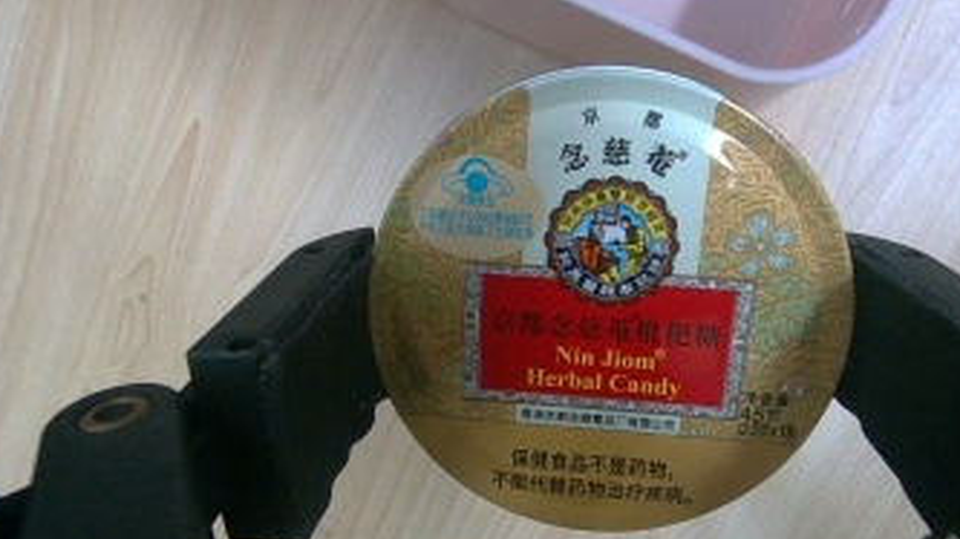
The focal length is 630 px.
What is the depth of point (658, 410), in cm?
8.8
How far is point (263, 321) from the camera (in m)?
0.071
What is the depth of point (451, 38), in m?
0.273
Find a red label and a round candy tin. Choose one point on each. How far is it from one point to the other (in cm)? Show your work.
Red label: pixel (563, 344), depth ≈ 8.7 cm
Round candy tin: pixel (609, 281), depth ≈ 8.4 cm
Offset in the image plane ≈ 1.1 cm
Depth offset = 8.7 - 8.4 = 0.3 cm
Distance = sqrt(offset in the image plane^2 + depth offset^2) = sqrt(1.1^2 + 0.3^2) = 1.1 cm
